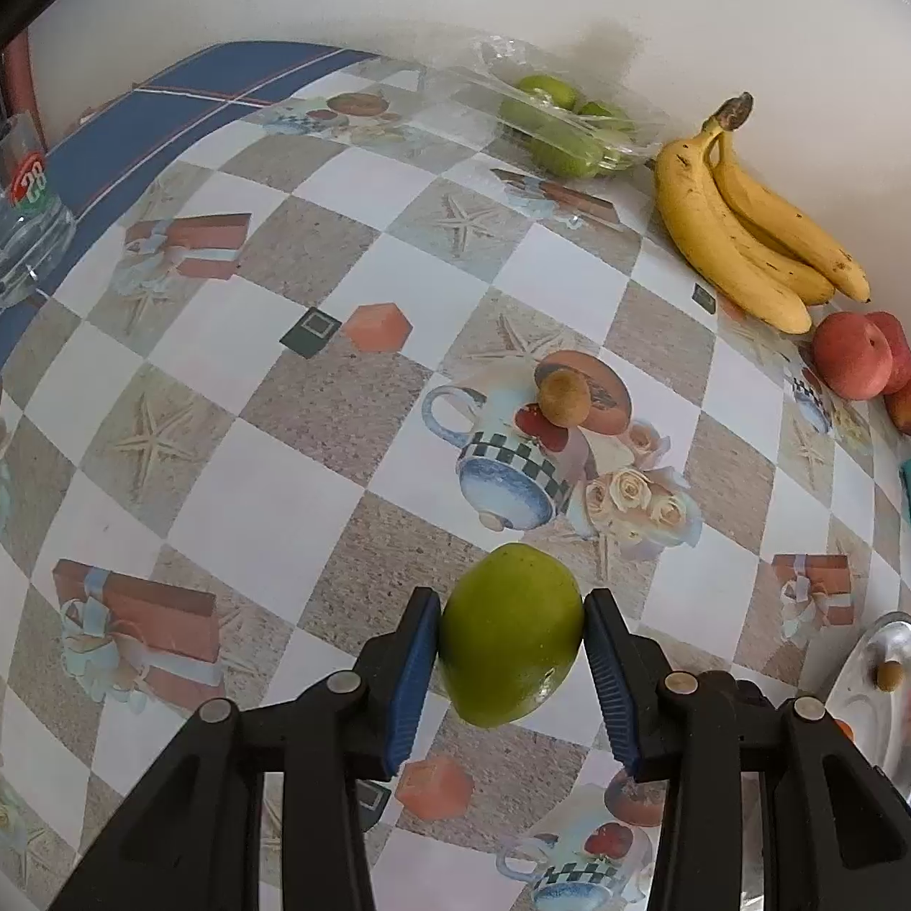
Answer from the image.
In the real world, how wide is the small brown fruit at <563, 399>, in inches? 1 in
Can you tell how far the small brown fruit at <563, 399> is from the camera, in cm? 18 cm
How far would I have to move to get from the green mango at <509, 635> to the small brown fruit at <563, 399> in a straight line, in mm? 112 mm
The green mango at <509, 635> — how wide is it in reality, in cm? 4 cm
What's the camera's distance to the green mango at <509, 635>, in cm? 10 cm
